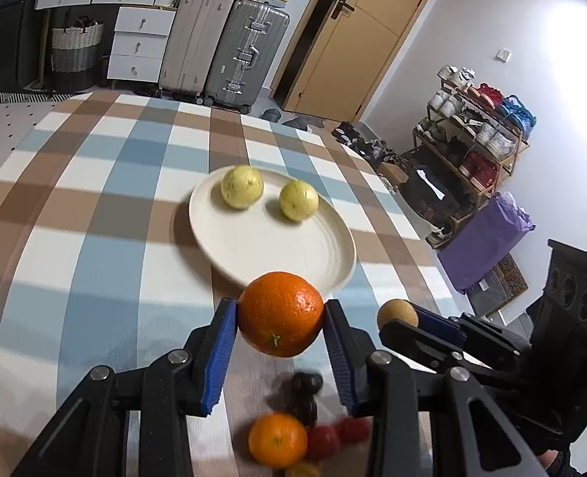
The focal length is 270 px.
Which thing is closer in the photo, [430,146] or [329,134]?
[430,146]

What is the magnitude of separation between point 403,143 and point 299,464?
284.1 cm

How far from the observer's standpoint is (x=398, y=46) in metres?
2.265

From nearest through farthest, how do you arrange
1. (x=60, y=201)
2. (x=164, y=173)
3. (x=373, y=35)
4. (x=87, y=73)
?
(x=60, y=201), (x=164, y=173), (x=87, y=73), (x=373, y=35)

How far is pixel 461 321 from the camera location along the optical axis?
0.158 meters

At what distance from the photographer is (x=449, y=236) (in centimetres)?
162.9

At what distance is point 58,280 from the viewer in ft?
0.619

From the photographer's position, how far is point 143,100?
484 mm

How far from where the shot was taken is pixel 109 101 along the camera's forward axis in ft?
1.413

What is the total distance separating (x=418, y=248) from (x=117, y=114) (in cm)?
67.5

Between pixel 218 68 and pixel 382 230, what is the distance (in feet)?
5.609

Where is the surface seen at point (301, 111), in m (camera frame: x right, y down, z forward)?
(0.091, -1.269, 2.492)

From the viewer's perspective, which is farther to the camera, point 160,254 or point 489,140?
point 489,140

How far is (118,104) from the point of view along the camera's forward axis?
434 millimetres

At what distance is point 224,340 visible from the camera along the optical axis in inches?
3.51

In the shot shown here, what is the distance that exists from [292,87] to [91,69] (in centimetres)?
176.9

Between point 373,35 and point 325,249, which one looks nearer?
point 325,249

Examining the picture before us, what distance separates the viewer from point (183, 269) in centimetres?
27.0

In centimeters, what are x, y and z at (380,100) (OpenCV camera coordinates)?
(104.3, -162.9, 277.9)

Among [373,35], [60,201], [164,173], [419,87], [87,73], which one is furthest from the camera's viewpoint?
[419,87]

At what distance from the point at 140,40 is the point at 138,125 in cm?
156.4

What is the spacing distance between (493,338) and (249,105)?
6.834 ft

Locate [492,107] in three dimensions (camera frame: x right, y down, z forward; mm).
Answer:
(1278, -822, 1210)
